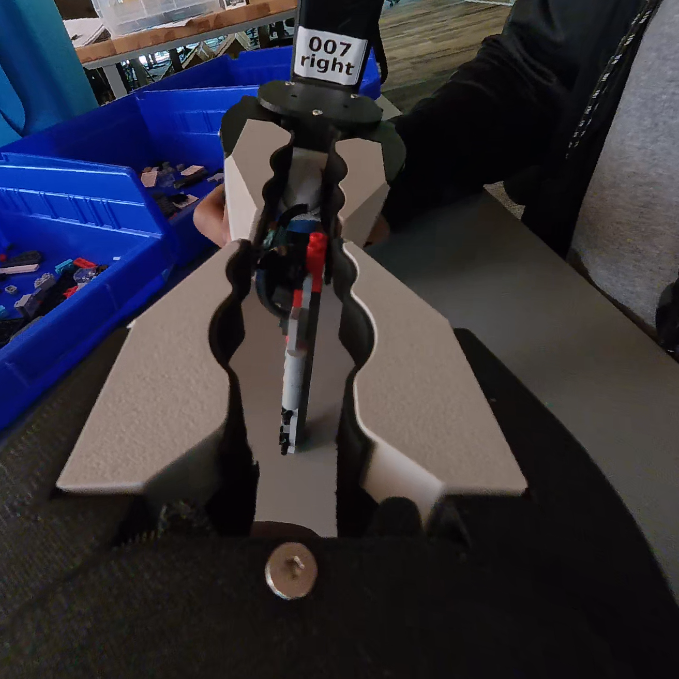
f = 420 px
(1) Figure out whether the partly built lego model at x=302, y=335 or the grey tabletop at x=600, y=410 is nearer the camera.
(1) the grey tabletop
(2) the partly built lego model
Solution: (2) the partly built lego model
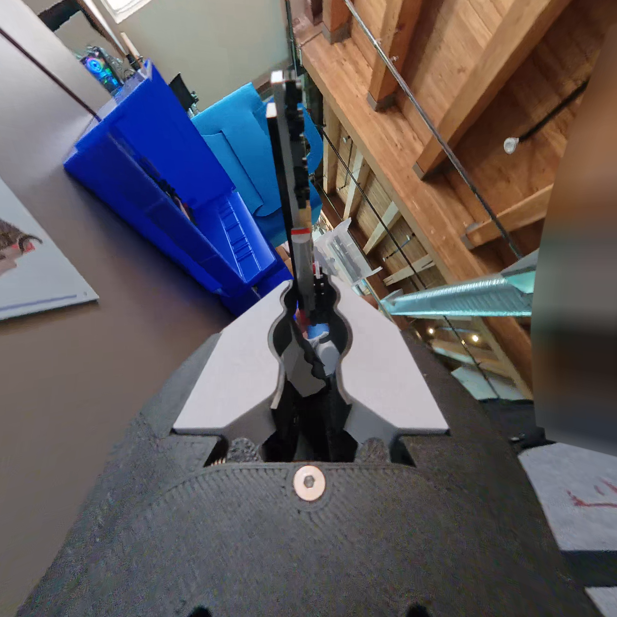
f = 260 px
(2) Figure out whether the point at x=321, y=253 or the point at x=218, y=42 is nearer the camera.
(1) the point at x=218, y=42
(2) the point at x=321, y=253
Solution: (2) the point at x=321, y=253
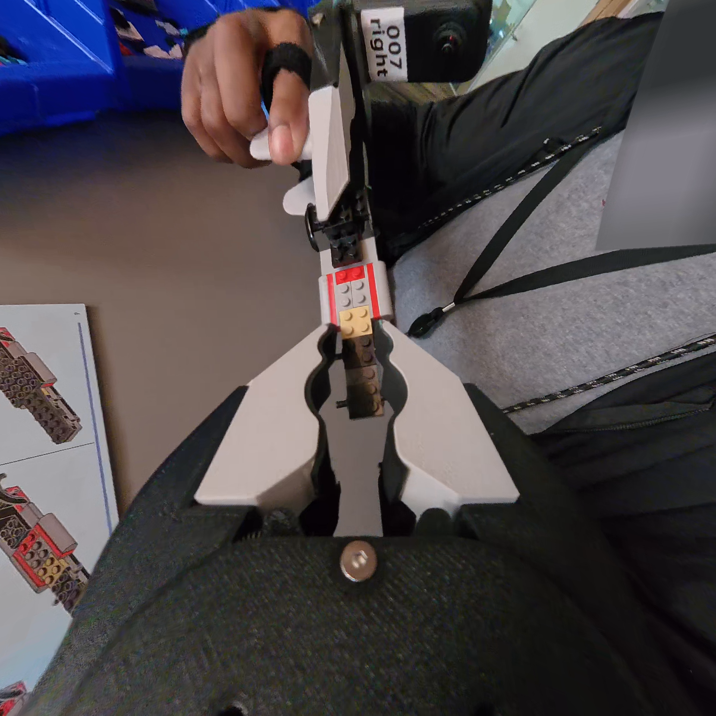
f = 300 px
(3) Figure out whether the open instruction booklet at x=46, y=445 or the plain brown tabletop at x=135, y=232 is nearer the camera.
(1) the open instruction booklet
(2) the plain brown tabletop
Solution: (1) the open instruction booklet
